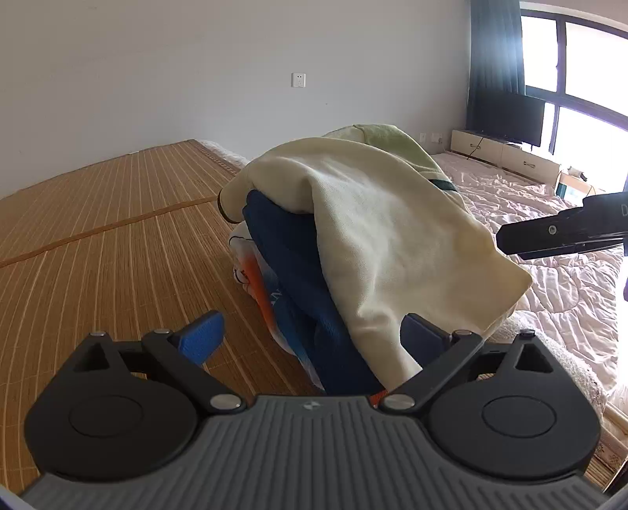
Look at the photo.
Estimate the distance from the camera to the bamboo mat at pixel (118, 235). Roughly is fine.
Close to 17 in.
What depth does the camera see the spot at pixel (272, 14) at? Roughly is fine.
Depth: 46 in.
